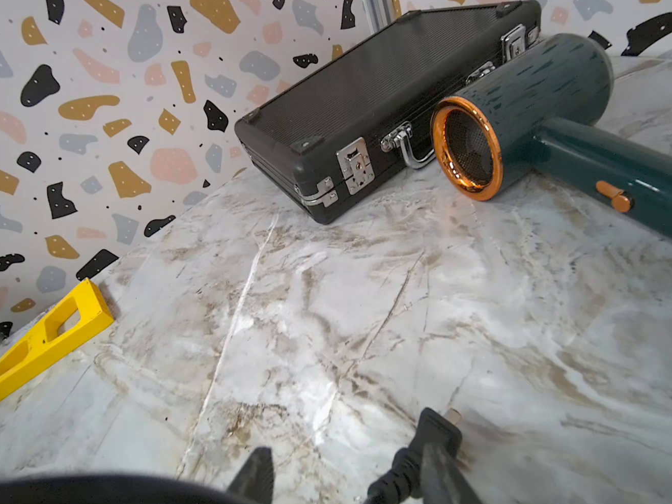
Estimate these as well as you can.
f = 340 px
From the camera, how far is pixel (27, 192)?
about 0.452 m
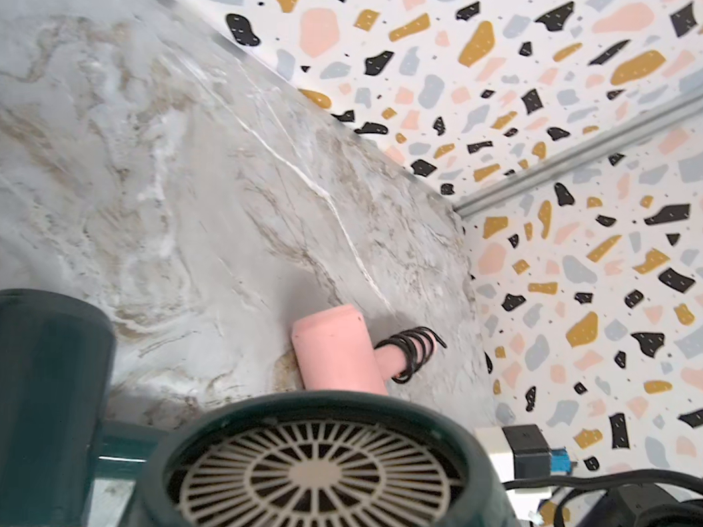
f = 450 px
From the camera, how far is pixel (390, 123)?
about 0.704 m
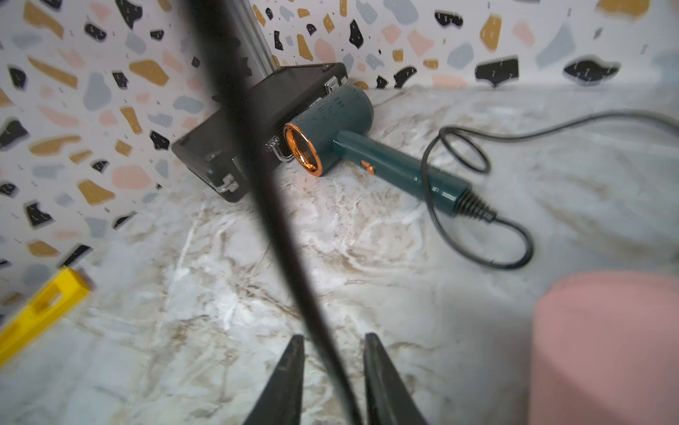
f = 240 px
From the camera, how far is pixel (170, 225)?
about 0.381 m
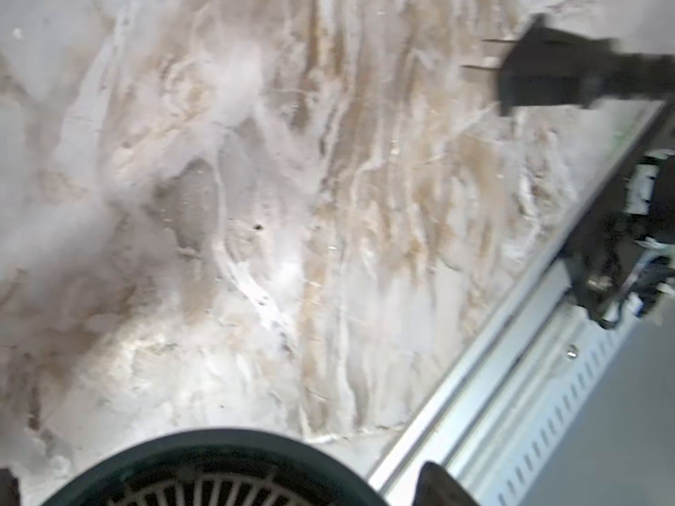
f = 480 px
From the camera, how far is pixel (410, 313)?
about 0.302 m
